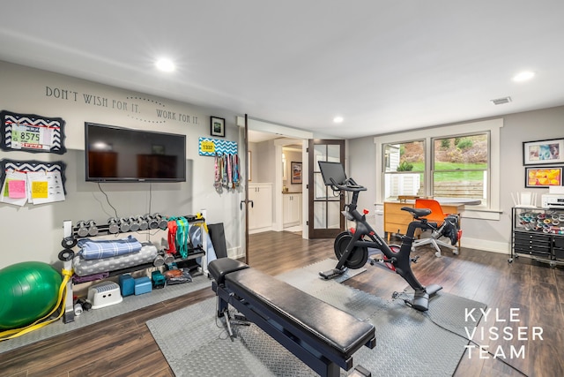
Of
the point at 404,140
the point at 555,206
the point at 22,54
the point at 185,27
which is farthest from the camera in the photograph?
the point at 404,140

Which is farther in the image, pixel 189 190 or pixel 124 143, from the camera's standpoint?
pixel 189 190

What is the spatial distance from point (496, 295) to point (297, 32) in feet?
10.6

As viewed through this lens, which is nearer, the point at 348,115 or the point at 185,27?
the point at 185,27

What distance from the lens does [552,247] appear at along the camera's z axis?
134 inches

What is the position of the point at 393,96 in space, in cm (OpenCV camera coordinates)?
(143, -117, 323)

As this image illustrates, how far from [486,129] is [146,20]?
201 inches

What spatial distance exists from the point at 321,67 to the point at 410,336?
2.44 m

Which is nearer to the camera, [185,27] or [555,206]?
[185,27]

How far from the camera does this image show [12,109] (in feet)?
7.55

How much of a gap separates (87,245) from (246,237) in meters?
1.81

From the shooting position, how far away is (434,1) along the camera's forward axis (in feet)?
5.04

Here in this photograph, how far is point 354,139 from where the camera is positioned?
6.18m

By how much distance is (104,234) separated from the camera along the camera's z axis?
246 cm

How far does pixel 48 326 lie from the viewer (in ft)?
6.97

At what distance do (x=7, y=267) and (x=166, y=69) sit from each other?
7.15ft

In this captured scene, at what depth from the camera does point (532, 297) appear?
8.38 ft

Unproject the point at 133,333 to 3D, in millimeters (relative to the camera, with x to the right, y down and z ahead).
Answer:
(-1195, 1163, 2033)

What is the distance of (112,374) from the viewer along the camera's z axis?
5.24 ft

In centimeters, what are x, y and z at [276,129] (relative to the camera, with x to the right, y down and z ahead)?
(-11, -108, 464)

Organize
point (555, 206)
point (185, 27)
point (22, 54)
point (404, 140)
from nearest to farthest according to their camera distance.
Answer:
1. point (185, 27)
2. point (22, 54)
3. point (555, 206)
4. point (404, 140)

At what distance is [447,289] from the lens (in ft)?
9.34

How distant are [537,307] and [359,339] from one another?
2364 millimetres
